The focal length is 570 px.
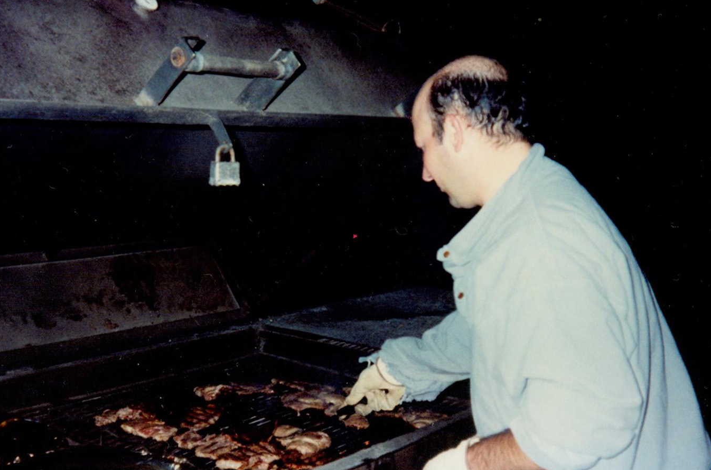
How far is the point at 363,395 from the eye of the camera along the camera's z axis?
2.87m

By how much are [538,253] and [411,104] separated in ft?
4.51

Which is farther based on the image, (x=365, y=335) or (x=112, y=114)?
(x=365, y=335)

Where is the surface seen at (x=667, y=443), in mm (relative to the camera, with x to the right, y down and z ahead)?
(961, 642, 1678)

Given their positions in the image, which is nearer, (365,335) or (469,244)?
(469,244)

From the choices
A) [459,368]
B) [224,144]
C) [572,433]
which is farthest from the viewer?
[459,368]

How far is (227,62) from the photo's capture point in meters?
1.94

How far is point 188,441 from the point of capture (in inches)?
110

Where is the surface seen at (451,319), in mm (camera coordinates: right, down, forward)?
(427, 373, 2510)

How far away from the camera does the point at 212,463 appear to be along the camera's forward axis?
8.54 feet

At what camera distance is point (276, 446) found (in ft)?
9.07

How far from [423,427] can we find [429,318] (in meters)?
1.73

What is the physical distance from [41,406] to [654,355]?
9.42 ft

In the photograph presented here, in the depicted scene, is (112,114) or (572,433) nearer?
(572,433)

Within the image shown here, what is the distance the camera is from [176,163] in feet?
10.1

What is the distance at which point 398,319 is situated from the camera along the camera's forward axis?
4247 millimetres

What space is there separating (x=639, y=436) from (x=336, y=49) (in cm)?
193

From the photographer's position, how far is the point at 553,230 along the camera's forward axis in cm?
150

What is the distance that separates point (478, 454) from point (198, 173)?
2233 millimetres

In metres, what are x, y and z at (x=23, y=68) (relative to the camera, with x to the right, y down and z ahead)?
(-0.94, -0.47, 1.74)

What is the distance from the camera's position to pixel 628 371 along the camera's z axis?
1.40m

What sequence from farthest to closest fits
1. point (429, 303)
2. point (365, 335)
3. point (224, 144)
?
point (429, 303), point (365, 335), point (224, 144)

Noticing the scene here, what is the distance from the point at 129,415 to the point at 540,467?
7.31 feet
